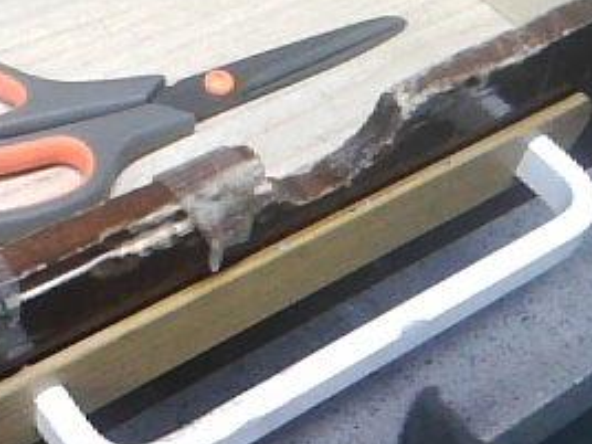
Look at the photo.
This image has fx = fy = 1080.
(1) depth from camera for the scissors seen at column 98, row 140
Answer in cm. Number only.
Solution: 32.2
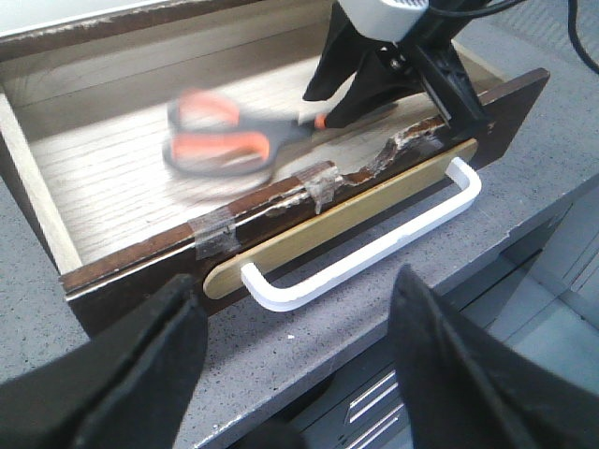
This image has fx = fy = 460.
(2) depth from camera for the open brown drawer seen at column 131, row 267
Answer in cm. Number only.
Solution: 19.0
